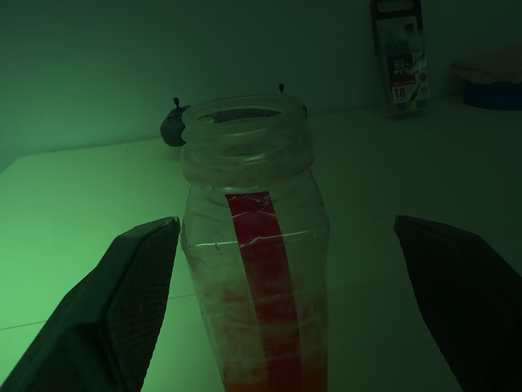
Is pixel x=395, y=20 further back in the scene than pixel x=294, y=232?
Yes
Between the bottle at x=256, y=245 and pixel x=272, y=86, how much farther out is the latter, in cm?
47.5 cm
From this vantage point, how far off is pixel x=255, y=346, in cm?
10.3 cm
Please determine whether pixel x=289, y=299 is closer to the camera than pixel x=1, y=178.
Yes
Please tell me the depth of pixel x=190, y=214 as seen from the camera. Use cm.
9.0 cm
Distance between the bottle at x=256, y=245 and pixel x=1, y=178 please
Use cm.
55.5 cm
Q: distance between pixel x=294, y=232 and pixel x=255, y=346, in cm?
4.3 cm
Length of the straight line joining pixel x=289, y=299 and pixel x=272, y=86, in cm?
51.6 cm
